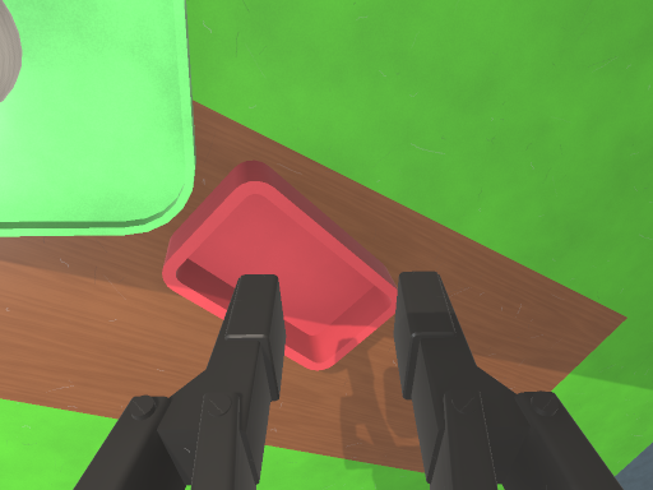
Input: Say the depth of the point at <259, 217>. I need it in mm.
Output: 231 mm
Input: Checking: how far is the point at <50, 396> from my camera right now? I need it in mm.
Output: 270 mm
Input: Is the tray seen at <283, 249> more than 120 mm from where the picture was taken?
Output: yep
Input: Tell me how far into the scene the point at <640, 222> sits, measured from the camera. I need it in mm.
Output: 292 mm
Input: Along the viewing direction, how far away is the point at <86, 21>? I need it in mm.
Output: 171 mm
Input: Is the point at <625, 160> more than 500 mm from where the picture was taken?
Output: nope
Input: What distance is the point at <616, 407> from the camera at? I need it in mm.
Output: 411 mm
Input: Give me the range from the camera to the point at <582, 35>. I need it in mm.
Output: 217 mm
